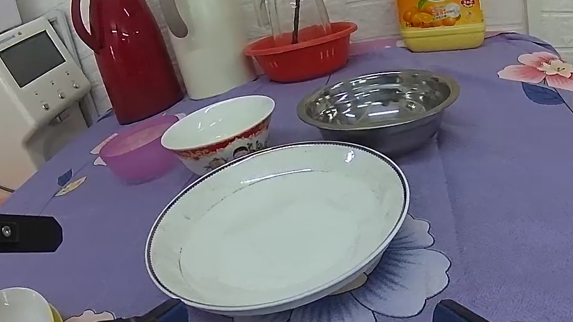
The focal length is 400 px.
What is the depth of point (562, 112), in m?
0.34
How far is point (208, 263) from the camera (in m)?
0.26
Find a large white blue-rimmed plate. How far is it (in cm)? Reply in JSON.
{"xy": [278, 229], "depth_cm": 28.3}
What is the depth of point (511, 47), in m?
0.56
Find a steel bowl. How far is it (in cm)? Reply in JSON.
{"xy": [378, 107], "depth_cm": 37.9}
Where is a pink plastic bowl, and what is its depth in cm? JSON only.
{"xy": [134, 153], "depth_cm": 38.5}
